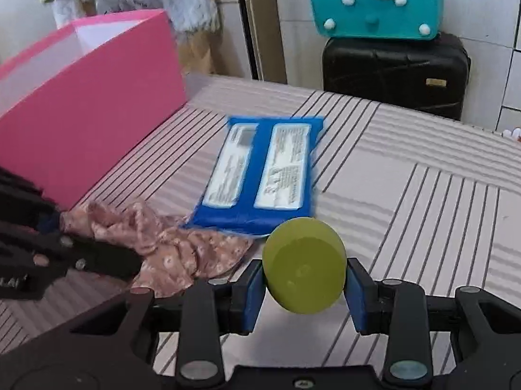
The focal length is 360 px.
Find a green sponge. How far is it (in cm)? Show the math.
Location: (304, 271)
Opposite edges: (304, 217), (304, 314)
Size in the image = 314 - 217 = 97 px
Physical size ≈ 3.9 cm
Depth = focal length × physical size / size in the image = 360 × 3.9 / 97 = 14.5 cm
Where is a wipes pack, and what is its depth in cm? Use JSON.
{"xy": [263, 175], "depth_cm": 25.5}
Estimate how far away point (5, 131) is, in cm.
19.0
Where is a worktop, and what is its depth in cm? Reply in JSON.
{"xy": [427, 182], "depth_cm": 26.1}
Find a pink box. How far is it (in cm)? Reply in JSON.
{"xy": [84, 106], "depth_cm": 25.6}
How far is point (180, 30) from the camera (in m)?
1.151
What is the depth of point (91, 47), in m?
0.390
